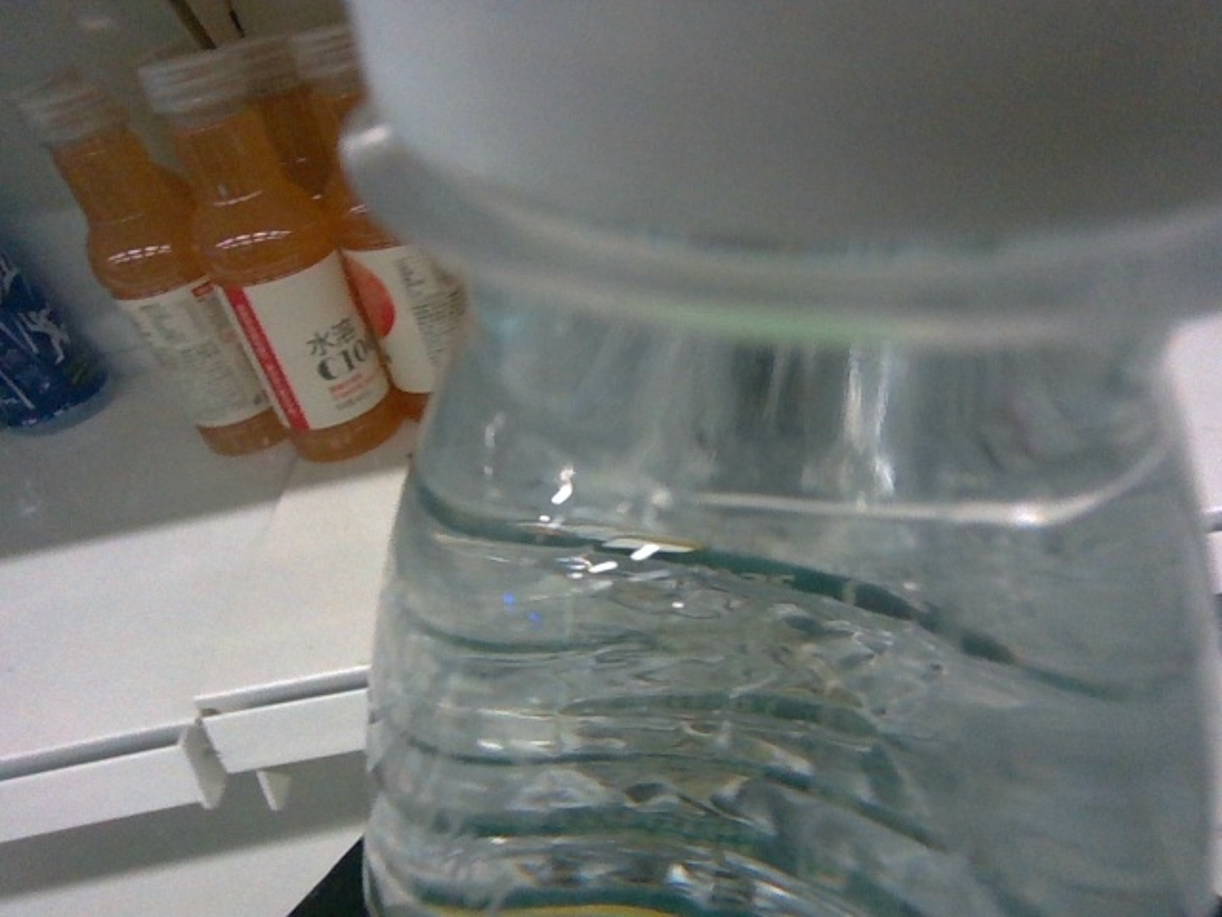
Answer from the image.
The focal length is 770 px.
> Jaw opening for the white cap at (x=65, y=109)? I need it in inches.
1.5 inches
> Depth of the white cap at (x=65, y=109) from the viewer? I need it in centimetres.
35.7 centimetres
